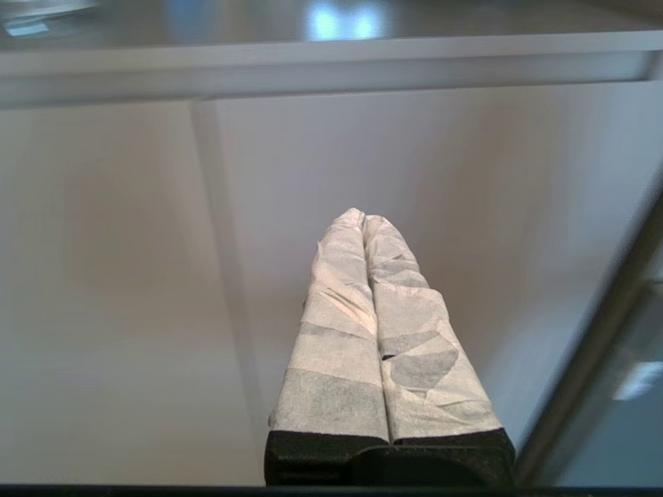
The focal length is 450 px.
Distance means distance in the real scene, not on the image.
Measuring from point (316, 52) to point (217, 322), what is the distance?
0.339m

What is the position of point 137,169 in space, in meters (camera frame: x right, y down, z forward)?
(-0.185, -0.075, 0.425)

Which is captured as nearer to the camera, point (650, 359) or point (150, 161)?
point (150, 161)

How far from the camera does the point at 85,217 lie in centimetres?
45.1

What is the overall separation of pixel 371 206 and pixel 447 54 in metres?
0.162

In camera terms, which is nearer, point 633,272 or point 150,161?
point 150,161

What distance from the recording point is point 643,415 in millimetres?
749

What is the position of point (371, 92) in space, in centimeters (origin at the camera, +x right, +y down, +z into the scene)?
(3.6, -14.1, 40.7)

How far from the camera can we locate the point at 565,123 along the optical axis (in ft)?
1.476

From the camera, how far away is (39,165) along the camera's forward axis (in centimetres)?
41.3

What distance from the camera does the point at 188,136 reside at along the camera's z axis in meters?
0.410

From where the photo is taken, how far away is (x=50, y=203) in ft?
1.436

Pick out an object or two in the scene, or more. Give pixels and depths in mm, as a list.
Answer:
- beige cabinet doors (54, 275): 494 mm

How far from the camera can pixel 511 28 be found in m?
0.413

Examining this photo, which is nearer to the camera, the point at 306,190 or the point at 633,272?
the point at 306,190

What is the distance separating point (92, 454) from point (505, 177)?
76.8 centimetres

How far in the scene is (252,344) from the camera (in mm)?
590

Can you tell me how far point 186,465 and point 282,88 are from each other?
68.7 centimetres
